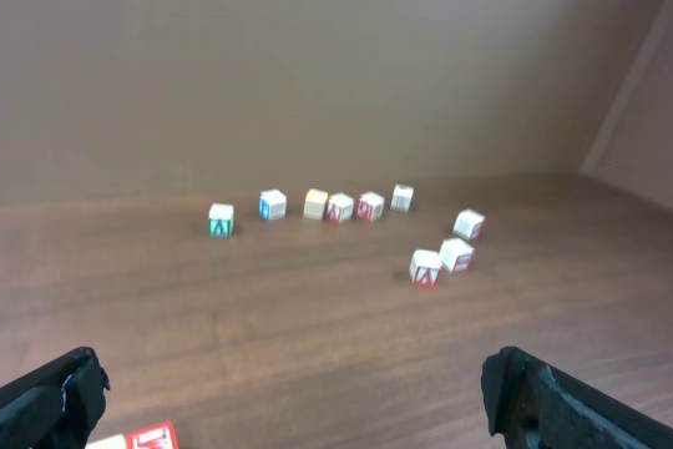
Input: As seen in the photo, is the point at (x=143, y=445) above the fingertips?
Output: No.
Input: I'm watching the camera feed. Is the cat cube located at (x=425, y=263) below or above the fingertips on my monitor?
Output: Above.
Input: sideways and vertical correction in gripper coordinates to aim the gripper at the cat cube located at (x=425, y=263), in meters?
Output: Right: 0.150 m / down: 0.181 m.
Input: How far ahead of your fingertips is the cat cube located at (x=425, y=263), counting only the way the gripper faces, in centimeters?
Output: 34.3 cm.
